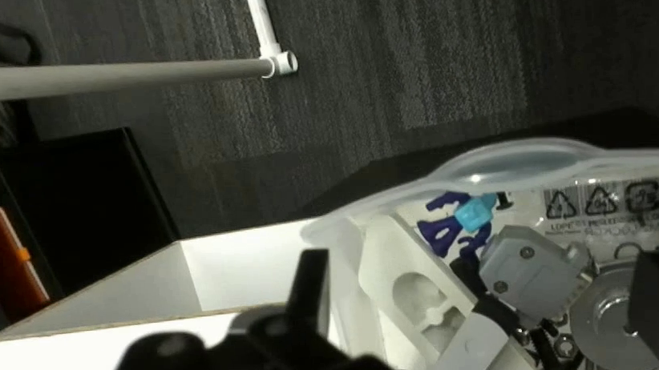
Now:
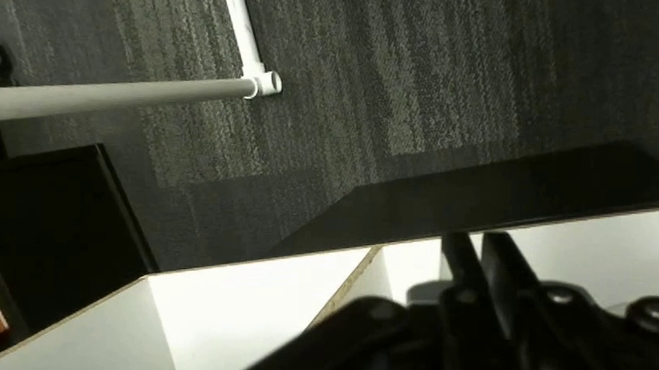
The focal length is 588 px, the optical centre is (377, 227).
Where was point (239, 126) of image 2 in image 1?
[258, 106]
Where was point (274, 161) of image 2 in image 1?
[292, 138]
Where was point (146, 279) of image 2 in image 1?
[178, 243]
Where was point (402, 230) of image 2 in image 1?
hidden
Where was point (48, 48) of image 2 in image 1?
[75, 37]
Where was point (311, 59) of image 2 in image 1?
[325, 38]
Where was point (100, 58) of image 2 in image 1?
[124, 44]
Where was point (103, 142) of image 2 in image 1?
[129, 126]
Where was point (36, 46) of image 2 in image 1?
[63, 36]
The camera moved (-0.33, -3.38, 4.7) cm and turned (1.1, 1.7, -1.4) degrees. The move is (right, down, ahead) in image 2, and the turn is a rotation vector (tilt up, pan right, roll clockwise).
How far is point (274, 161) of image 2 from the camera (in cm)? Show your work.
In image 1: (292, 138)
Lens distortion: small
Without the rotation = (292, 138) rotated by (-1.1, -1.7, 1.4) degrees = (276, 147)
Parallax in y = 147 − 161 = -14 px
Pixels from centre = 147 − 227 = -80 px
Depth = (focal length × move down − pixels from centre × move ahead) ÷ parallax = (588 × (-3.38) − (-80) × 4.7) ÷ (-14) = (-1987.44 − (-376)) ÷ (-14) = -1611.44 ÷ (-14) = 115.1 cm
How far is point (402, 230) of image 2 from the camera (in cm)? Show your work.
In image 1: hidden, so can't triangulate
Depth ≈ 70.3 cm
